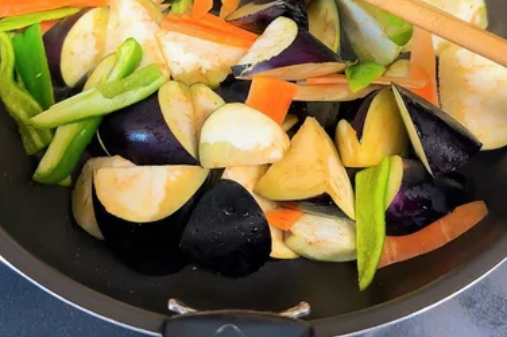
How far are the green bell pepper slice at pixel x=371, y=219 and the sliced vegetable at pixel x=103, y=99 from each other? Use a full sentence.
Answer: distance from the green bell pepper slice at pixel x=371, y=219 to the sliced vegetable at pixel x=103, y=99 is roughly 11.1cm
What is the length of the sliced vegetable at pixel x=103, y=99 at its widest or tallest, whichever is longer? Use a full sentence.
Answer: In real life, the sliced vegetable at pixel x=103, y=99 is about 5.4cm long.
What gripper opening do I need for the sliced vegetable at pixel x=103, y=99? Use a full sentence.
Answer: The real width of the sliced vegetable at pixel x=103, y=99 is roughly 1.2cm.
